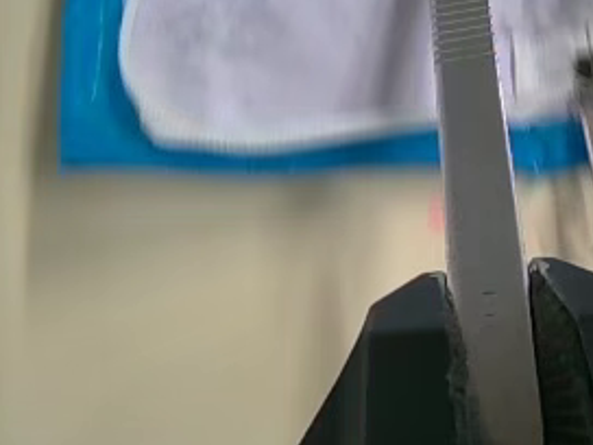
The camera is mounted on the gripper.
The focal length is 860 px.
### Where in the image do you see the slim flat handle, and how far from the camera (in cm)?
(465, 81), 10.8 centimetres

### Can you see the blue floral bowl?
No

